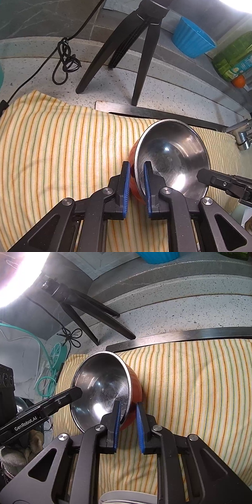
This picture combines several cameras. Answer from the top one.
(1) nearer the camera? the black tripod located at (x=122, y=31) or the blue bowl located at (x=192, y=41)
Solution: Of the blue bowl located at (x=192, y=41) and the black tripod located at (x=122, y=31), the one nearer the lens is the black tripod.
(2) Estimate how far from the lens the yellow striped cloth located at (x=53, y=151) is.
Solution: Along the camera's viewing axis, the yellow striped cloth located at (x=53, y=151) is 14.2 centimeters out.
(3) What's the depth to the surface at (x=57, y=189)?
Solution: From where the picture was taken, the surface at (x=57, y=189) is about 12.7 centimeters away.
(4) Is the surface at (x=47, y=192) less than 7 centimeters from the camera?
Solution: No.
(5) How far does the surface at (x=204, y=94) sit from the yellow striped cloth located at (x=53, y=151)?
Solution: The surface at (x=204, y=94) lies at a distance from the yellow striped cloth located at (x=53, y=151) of about 42.2 centimeters.
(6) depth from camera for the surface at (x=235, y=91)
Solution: The camera's distance to the surface at (x=235, y=91) comes out to 35.7 centimeters.
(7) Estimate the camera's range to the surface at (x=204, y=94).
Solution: Along the camera's viewing axis, the surface at (x=204, y=94) is 36.3 centimeters out.
